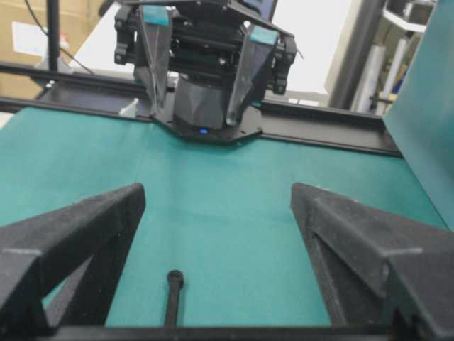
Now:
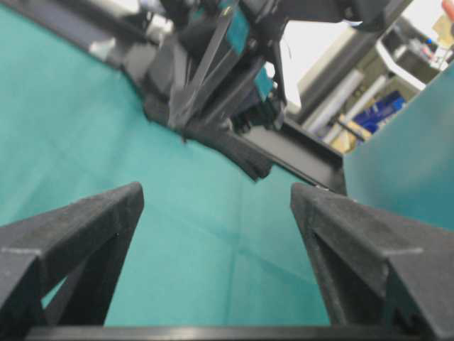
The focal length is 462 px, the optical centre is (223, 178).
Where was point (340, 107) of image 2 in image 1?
[376, 86]
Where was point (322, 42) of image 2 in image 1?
[332, 34]
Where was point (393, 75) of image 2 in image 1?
[412, 34]
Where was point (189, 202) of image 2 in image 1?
[249, 203]
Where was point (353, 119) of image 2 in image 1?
[392, 91]
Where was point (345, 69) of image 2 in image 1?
[365, 47]
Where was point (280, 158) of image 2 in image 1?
[322, 140]
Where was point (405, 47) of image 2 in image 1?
[411, 3]
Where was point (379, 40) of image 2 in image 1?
[385, 8]
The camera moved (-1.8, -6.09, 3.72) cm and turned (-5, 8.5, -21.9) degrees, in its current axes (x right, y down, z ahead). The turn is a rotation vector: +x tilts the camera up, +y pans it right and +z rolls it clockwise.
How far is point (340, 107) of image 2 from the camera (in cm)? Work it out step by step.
In image 1: (376, 86)
Lens distortion: small
With the camera's turn undone = (376, 86) rotated by (5, -8.5, 21.9) degrees = (336, 99)
Parallax in y = 99 - 107 = -8 px, too small to triangulate
Depth by eye ≈ 287.8 cm
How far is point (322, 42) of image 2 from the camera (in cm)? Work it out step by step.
In image 1: (332, 34)
Lens distortion: small
With the camera's turn undone = (332, 34) rotated by (5, -8.5, 21.9) degrees = (318, 33)
Parallax in y = 33 - 42 = -9 px, too small to triangulate
Depth by eye ≈ 265.8 cm
